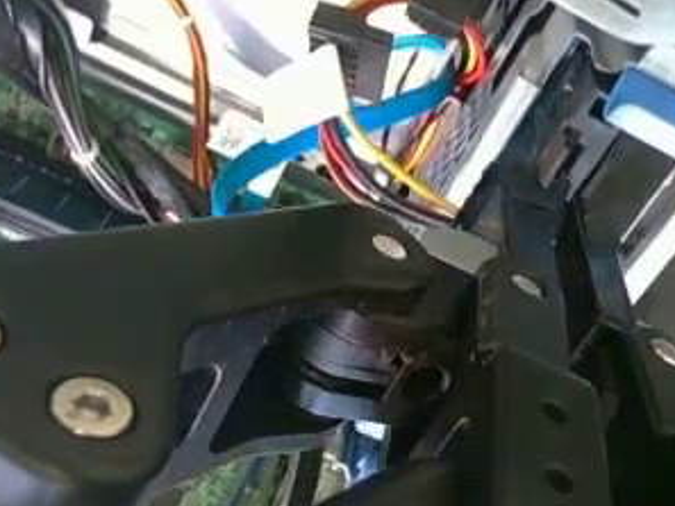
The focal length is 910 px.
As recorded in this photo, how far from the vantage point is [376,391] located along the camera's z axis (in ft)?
0.36

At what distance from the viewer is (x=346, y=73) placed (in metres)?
0.17

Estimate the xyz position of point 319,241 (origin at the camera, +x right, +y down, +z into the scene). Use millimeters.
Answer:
(-2, -1, 109)

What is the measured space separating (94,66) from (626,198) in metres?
0.23

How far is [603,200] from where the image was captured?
16.9 centimetres

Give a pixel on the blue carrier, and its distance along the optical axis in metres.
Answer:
(644, 110), 0.146 metres

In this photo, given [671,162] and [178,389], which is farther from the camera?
[671,162]

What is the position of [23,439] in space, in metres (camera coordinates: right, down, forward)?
(-0.022, 0.013, 0.068)

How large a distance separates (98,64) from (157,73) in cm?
2.1

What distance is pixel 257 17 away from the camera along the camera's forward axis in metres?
0.32

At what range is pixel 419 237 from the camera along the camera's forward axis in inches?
5.04

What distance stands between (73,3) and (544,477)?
11.34 inches

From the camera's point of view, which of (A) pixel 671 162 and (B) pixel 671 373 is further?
(A) pixel 671 162

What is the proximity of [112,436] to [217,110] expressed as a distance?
0.28 metres

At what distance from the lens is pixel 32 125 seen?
13.44 inches

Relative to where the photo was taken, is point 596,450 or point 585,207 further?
point 585,207

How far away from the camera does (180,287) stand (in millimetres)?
90

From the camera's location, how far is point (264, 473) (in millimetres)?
418
